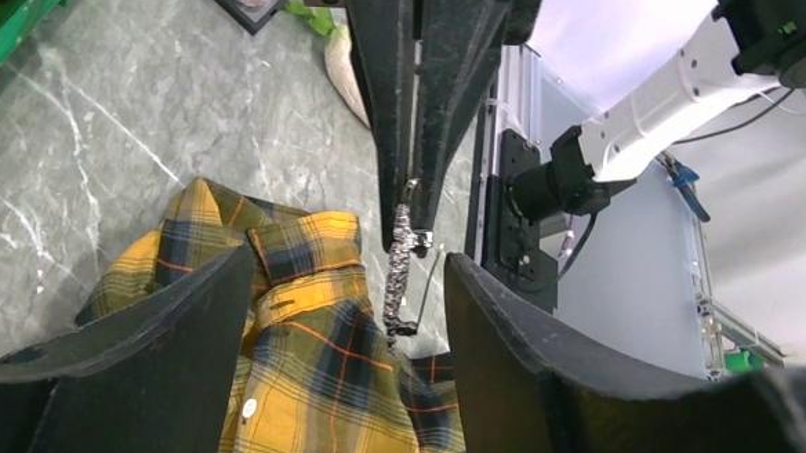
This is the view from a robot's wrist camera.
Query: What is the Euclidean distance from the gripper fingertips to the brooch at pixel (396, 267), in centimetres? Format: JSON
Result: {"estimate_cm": 2.0}
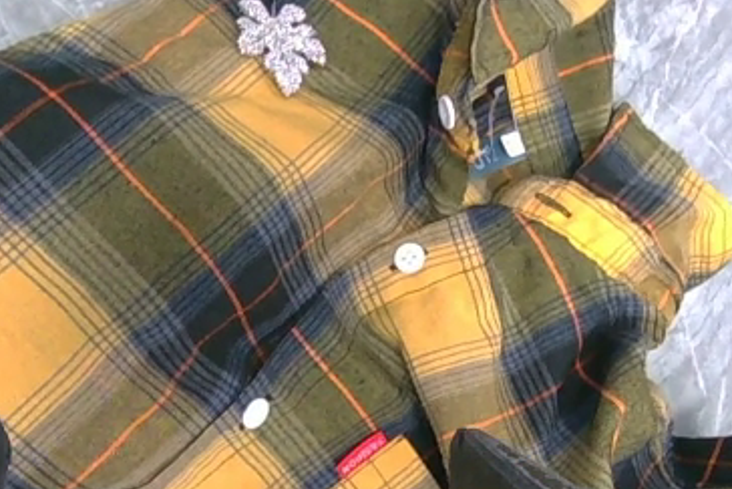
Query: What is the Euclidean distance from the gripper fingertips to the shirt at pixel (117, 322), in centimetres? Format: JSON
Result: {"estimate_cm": 12.2}
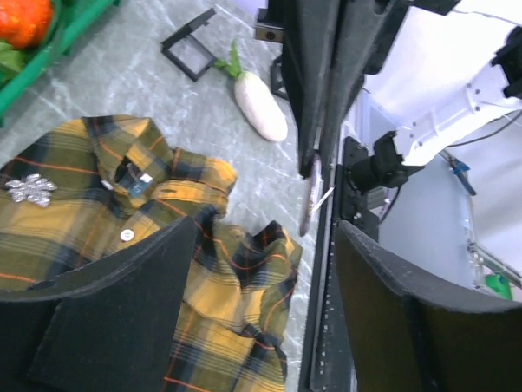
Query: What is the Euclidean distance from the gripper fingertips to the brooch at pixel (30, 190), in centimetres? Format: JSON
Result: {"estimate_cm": 30.9}
